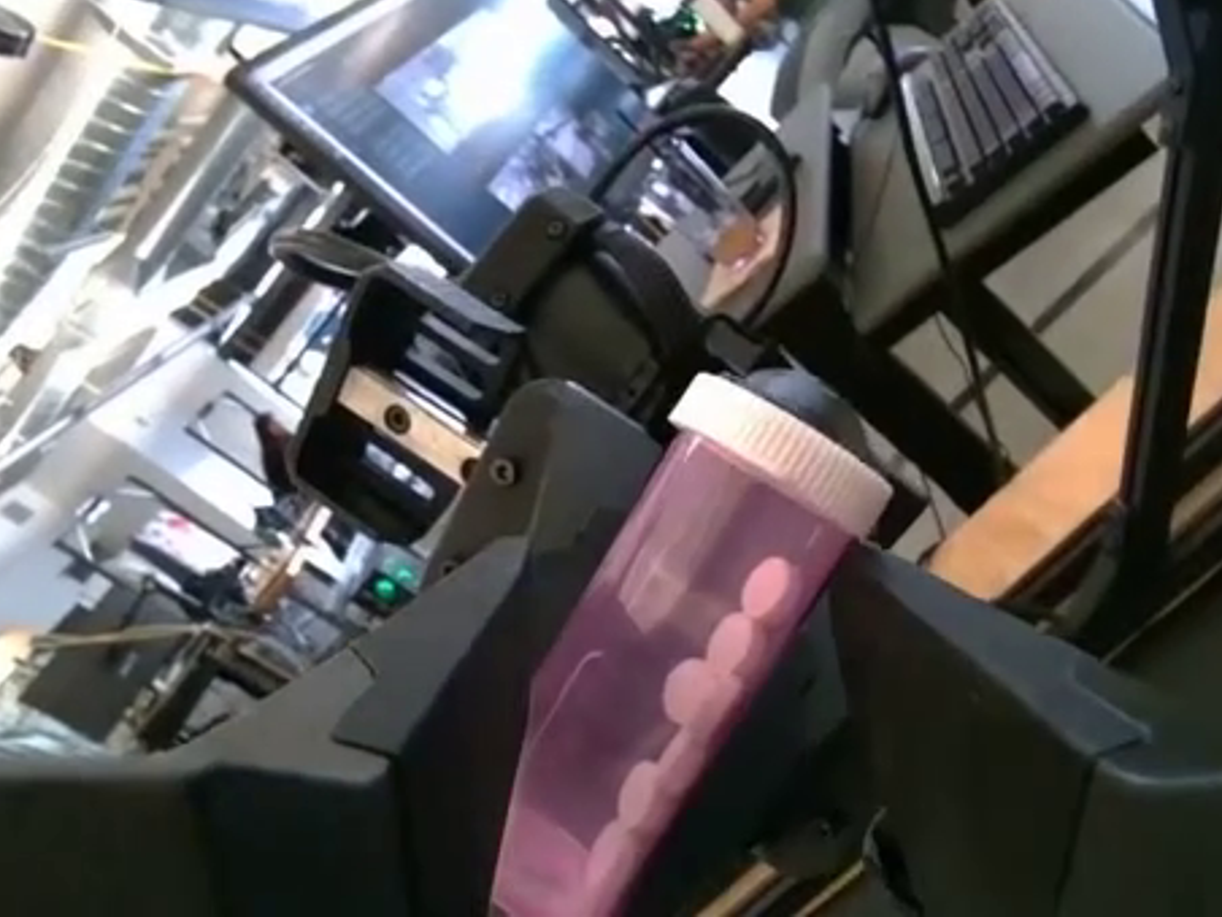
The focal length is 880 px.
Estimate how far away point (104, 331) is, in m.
4.659
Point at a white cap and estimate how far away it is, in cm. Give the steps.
Location: (723, 412)
Opposite edges: (688, 391), (881, 511)
Apparent span = √((881 - 688)² + (511 - 391)²) = 227 px
True span ≈ 2.6 cm
Distance = focal length · true span / apparent span = 880 · 2.6 / 227 = 10.1 cm
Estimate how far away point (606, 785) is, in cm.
10.4
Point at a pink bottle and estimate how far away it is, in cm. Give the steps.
Location: (758, 501)
Opposite edges: (575, 614), (733, 718)
Apparent span = √((733 - 575)² + (718 - 614)²) = 189 px
True span ≈ 2.2 cm
Distance = focal length · true span / apparent span = 880 · 2.2 / 189 = 10.2 cm
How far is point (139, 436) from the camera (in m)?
4.767
